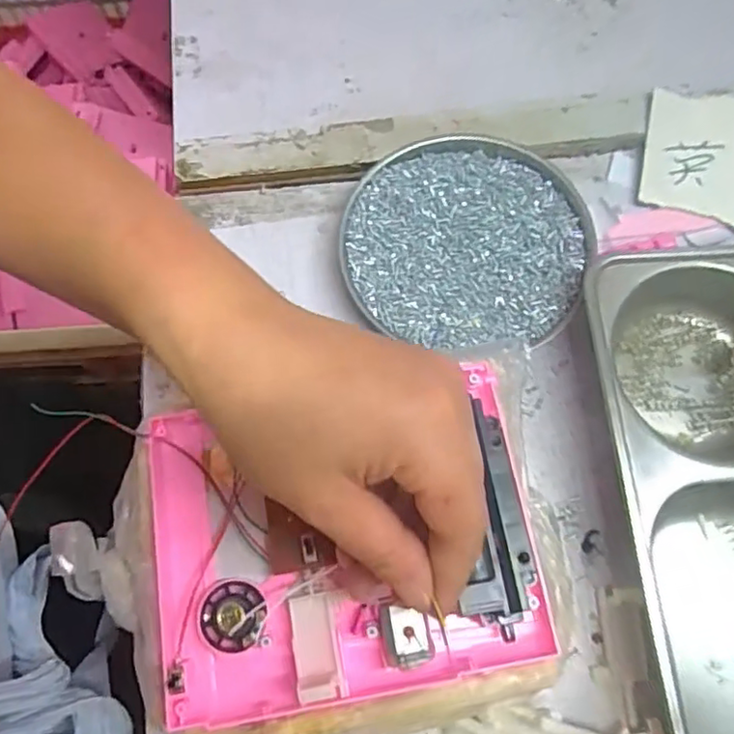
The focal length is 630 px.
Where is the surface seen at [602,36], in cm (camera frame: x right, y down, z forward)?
(15.1, -21.3, 40.5)

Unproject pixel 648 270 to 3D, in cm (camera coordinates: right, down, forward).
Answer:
(14.2, -4.8, 31.7)

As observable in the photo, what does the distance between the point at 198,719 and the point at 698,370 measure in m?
0.291

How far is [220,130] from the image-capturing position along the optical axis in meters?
0.382

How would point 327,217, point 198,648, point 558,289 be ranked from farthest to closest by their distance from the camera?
point 327,217 > point 558,289 > point 198,648

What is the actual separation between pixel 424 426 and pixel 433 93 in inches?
10.44

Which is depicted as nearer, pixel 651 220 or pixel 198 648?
pixel 198 648

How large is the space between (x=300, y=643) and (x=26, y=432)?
29.3cm

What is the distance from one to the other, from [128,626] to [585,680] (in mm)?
212

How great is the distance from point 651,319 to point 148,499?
10.63 inches

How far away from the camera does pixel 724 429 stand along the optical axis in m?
0.323

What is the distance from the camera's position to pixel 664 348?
13.12 inches

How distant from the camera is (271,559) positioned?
0.919ft

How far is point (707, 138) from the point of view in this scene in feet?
1.225

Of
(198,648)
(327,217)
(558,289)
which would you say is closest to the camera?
(198,648)

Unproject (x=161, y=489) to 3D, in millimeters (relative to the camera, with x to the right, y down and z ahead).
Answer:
(-94, 56, 289)

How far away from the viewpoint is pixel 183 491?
28.9 centimetres

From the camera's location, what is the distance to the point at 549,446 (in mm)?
332

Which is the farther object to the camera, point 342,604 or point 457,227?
point 457,227

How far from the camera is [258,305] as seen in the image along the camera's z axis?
0.222 metres

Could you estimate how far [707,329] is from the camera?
335mm

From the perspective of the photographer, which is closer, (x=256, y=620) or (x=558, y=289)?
(x=256, y=620)

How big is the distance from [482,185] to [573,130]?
0.235 feet
